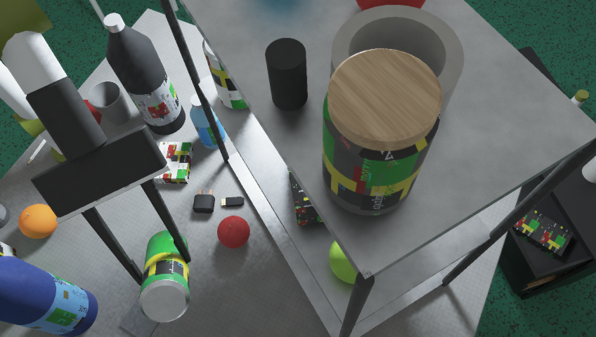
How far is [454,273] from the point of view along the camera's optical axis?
0.78m

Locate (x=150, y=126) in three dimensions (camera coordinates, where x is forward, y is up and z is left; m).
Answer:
(1.017, 0.095, 0.329)

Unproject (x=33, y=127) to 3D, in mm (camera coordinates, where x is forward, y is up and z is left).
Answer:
(869, 78, 503)

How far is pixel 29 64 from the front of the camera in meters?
0.43

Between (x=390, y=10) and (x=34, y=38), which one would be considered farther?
(x=34, y=38)

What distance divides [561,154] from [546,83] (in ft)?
0.23

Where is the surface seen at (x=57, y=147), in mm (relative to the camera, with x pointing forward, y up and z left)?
(958, 43, 505)

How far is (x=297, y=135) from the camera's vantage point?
0.39m

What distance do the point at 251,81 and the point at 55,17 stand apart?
2.60 metres

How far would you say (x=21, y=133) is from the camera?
2.20 meters

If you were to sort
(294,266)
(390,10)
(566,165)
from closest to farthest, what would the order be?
(390,10) < (566,165) < (294,266)

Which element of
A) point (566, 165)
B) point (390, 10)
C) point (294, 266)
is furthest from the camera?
point (294, 266)

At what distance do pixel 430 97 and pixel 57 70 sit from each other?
372 millimetres

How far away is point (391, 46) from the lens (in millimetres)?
409

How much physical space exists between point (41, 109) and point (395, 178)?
0.36m

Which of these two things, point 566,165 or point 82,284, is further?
point 82,284

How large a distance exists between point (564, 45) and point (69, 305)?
245.0 cm

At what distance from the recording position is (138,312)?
858 millimetres

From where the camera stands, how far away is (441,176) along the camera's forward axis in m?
0.36

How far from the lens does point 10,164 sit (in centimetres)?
212.1

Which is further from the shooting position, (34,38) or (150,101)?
(150,101)

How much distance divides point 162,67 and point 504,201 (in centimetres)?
74.0

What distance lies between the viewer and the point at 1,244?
0.88 metres
